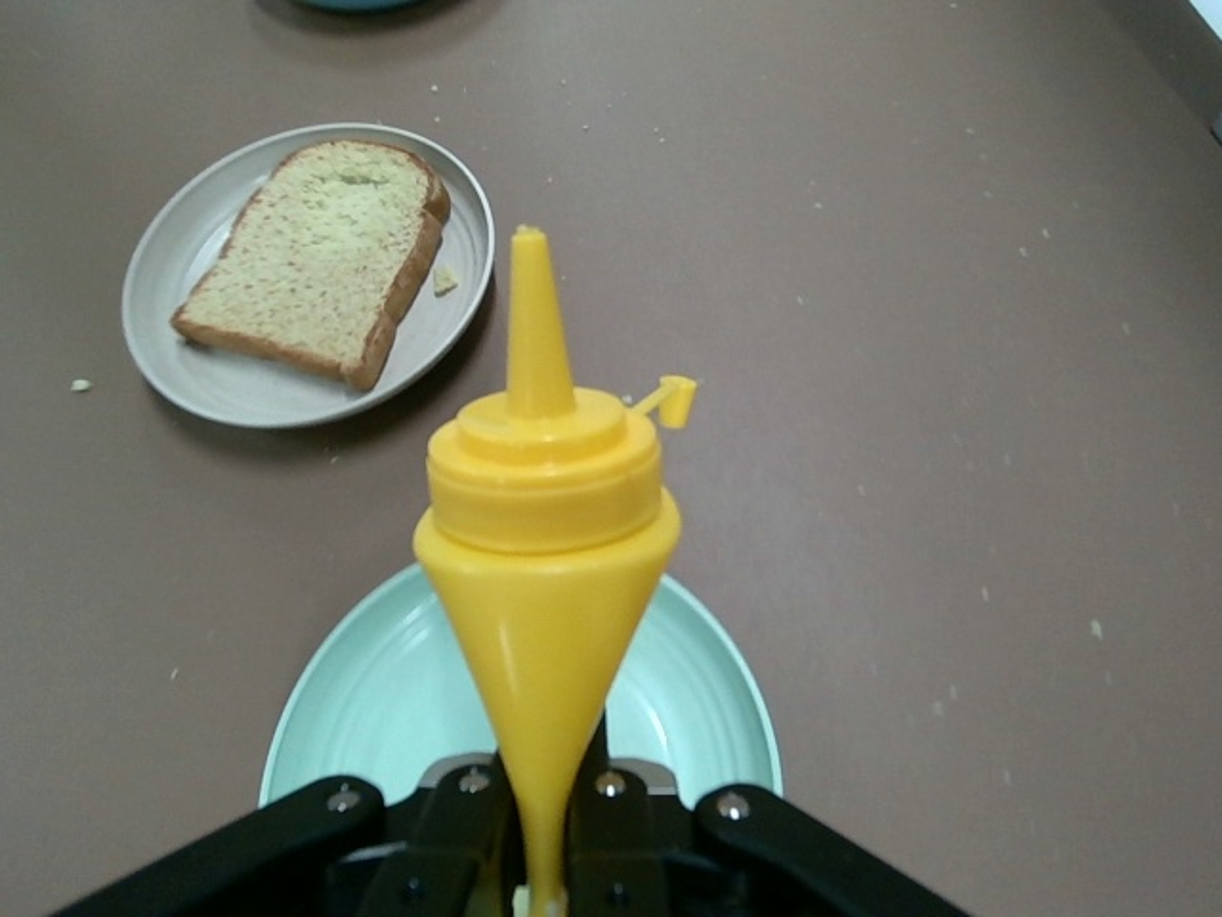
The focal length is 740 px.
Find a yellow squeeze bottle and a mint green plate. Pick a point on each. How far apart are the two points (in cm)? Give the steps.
Yellow squeeze bottle: at (548, 526), depth ≈ 10.5 cm
Mint green plate: at (384, 705), depth ≈ 31.2 cm
Gap across the image ≈ 12.9 cm
Depth gap = 31.2 − 10.5 = 20.7 cm
Total distance = √(gap across the image² + depth gap²) = √(12.9² + 20.7²) = 24.4 cm
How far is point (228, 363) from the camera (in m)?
0.391
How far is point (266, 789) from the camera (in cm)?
28.3
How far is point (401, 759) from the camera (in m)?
0.304
